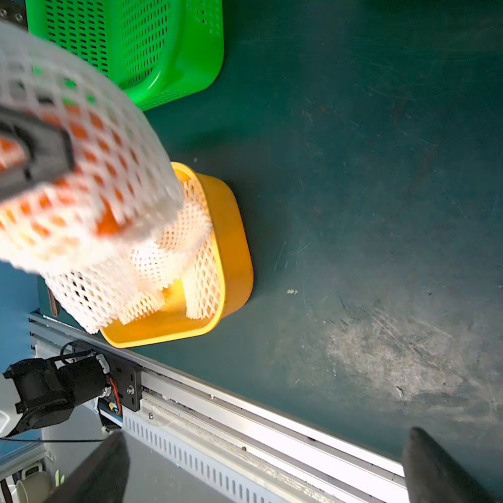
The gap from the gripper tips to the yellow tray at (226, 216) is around 26.6 centimetres.
